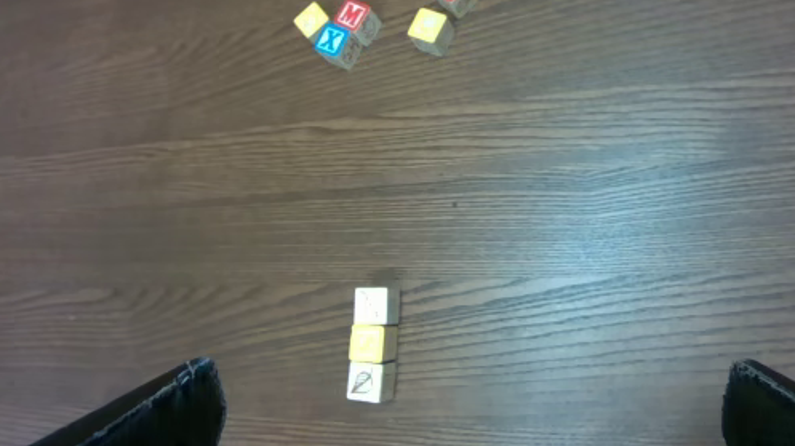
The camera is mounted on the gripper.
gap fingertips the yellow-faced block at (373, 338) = 13.9 inches
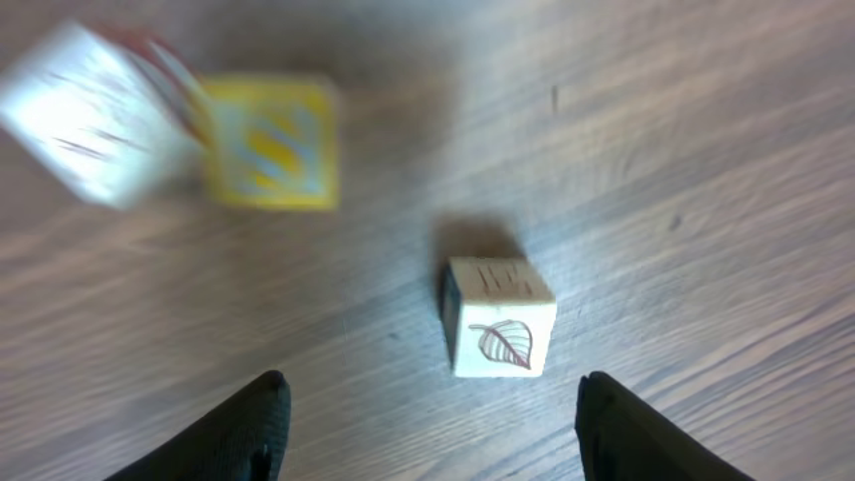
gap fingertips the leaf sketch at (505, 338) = 1.9 inches
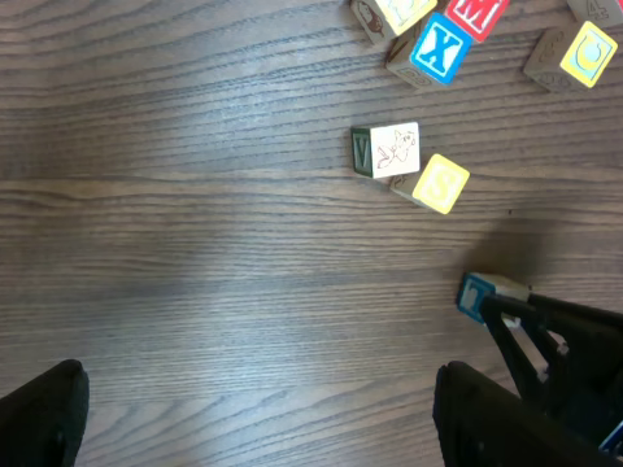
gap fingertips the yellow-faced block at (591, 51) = 11.7 inches
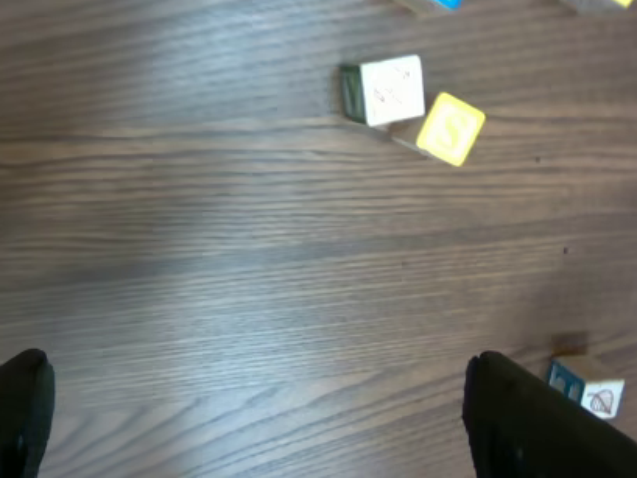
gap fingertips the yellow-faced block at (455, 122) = 8.1 inches
